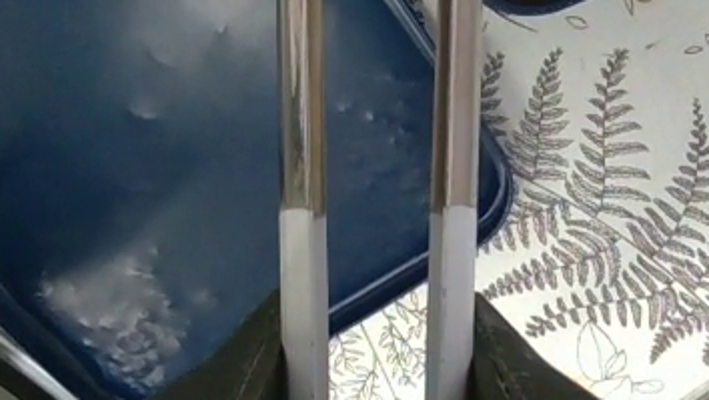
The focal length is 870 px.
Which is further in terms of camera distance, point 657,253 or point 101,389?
point 101,389

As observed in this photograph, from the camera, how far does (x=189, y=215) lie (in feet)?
0.99

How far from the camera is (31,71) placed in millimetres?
287

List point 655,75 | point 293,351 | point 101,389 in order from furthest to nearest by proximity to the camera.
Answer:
point 101,389 → point 655,75 → point 293,351

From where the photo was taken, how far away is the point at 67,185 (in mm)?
302

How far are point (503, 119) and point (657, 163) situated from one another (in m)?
0.05

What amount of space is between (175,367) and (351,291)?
7.7 cm

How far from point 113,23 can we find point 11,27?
0.03m

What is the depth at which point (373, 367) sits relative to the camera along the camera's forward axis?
32.0 cm

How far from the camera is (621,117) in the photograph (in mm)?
271

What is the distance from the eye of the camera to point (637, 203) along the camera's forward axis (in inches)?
11.09

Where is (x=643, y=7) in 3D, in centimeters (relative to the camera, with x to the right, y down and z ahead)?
(8.7, -5.8, 25.6)

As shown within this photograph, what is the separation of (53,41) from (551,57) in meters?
0.16

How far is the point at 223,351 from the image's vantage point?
11.2 centimetres

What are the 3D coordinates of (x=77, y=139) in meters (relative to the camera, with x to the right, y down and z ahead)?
(-0.093, -0.021, 0.294)

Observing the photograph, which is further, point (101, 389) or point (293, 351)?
point (101, 389)

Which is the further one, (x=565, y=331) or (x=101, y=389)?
(x=101, y=389)

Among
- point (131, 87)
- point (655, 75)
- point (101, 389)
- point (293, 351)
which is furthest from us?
point (101, 389)

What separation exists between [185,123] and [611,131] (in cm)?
13.8

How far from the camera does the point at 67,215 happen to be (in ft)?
1.01

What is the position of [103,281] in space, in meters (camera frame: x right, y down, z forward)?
(-0.091, 0.029, 0.316)

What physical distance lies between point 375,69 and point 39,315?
159 mm

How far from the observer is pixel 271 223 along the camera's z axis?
11.77 inches
